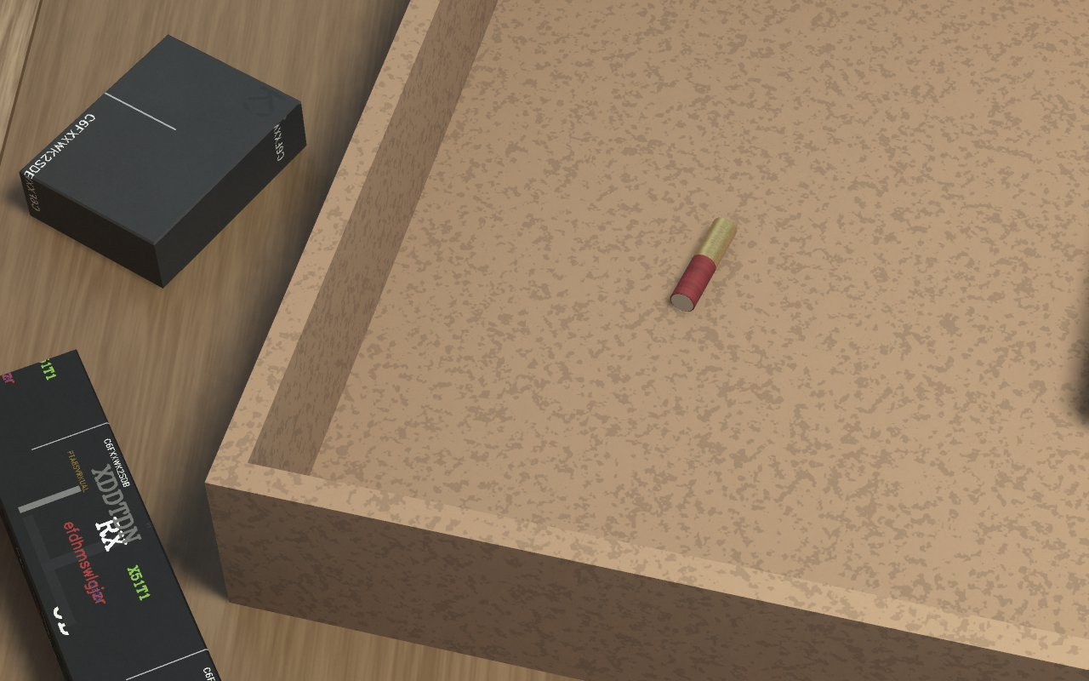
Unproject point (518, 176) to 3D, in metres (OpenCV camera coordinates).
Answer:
(-0.011, -0.068, 1.080)

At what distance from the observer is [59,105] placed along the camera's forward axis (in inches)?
43.88

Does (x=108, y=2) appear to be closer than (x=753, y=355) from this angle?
No

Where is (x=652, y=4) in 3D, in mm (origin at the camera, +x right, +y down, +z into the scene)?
(47, -147, 1142)

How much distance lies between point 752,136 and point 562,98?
83mm

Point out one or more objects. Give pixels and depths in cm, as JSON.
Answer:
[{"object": "box", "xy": [164, 160], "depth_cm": 105.5}]

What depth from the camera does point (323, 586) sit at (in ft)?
3.047

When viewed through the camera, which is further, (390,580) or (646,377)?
(646,377)

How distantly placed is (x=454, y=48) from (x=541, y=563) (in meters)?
0.285

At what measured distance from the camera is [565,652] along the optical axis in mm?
920

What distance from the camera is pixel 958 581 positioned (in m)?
0.951

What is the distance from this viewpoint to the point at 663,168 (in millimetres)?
1081

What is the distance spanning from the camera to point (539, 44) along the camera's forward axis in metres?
1.128

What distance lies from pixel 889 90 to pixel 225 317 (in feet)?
0.977

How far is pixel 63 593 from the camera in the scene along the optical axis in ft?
2.992

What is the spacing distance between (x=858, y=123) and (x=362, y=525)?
0.321 meters

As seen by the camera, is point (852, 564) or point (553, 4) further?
point (553, 4)

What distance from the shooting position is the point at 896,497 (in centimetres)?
97.5
